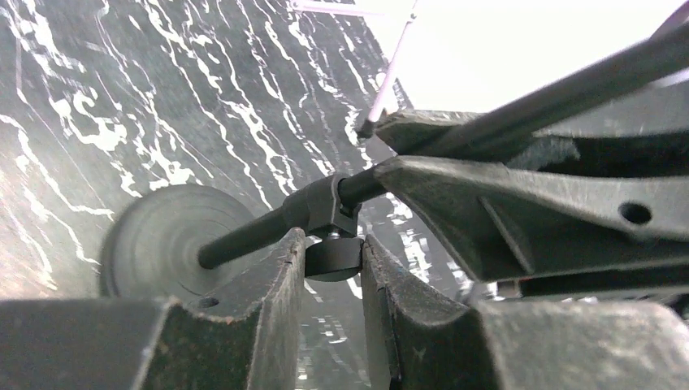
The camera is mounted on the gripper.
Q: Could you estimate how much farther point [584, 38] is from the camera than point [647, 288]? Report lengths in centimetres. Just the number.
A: 40
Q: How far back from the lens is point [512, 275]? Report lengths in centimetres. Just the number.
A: 15
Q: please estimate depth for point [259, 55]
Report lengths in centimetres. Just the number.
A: 38
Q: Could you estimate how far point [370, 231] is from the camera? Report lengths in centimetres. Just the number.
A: 40
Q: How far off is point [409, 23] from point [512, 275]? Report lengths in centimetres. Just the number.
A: 32
